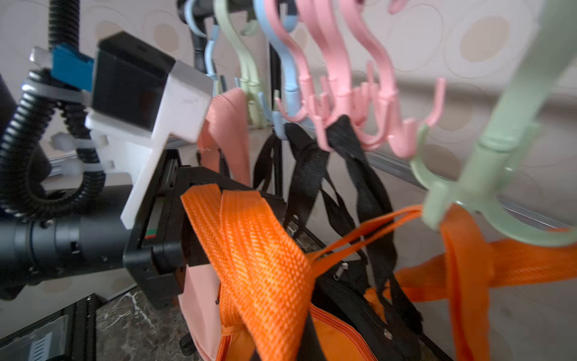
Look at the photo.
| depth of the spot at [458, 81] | 36 cm. |
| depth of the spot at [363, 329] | 7 cm. |
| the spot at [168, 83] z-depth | 9 cm. |
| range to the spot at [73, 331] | 56 cm. |
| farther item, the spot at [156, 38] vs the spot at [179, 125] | The spot at [156, 38]. |
